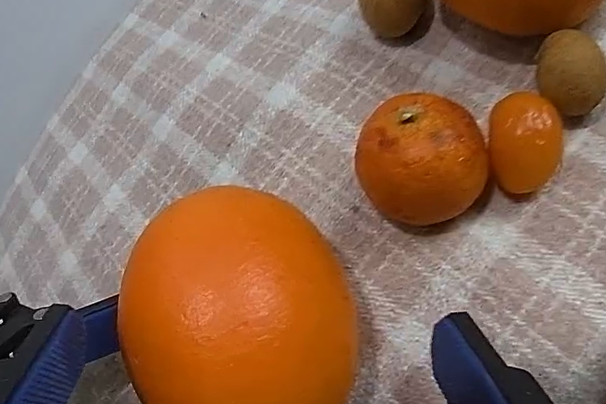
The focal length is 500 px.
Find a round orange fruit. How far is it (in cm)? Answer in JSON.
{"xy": [418, 154], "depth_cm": 12.2}
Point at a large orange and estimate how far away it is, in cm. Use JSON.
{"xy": [239, 314], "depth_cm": 10.8}
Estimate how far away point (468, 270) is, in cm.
12.9
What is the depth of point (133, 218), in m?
0.21
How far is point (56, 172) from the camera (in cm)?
26.3
